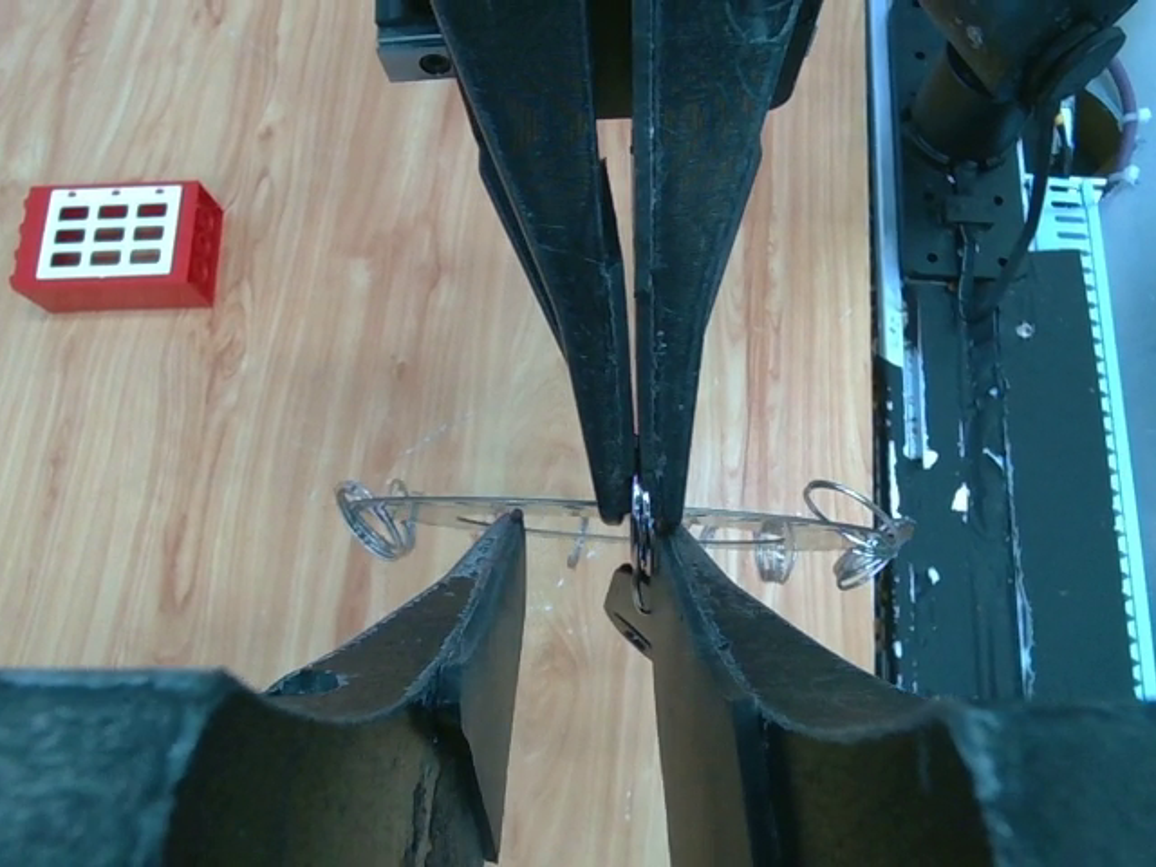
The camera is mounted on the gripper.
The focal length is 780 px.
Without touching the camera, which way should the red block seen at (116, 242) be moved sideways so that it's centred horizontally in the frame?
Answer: right
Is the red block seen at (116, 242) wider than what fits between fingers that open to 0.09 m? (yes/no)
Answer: No.
